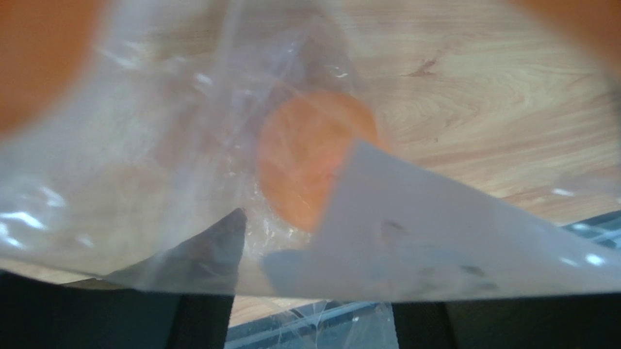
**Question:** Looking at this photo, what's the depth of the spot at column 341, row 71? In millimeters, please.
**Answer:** Roughly 207 millimeters.

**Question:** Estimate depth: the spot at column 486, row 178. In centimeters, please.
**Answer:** Around 30.3 centimeters.

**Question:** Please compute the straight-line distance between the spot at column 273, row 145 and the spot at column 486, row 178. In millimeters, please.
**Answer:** approx 215 millimeters

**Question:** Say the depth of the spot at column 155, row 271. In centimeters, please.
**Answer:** I'd say 7.9 centimeters.

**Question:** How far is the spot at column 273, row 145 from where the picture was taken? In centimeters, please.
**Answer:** 21.2 centimeters.

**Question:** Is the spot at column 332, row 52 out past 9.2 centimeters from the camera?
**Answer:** yes

